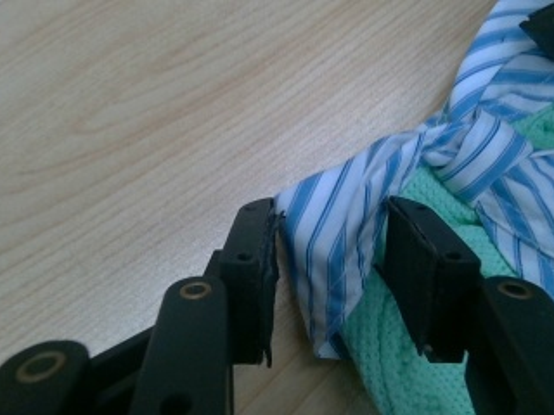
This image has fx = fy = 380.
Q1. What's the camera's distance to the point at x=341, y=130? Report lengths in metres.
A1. 0.129 metres

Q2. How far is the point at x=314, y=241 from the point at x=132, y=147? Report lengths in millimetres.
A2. 75 millimetres

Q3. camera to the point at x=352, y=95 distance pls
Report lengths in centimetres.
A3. 13.2 centimetres

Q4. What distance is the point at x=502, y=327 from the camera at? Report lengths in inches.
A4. 2.2 inches

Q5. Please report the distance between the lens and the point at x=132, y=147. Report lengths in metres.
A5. 0.125 metres

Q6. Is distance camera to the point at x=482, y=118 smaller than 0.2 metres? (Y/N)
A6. Y

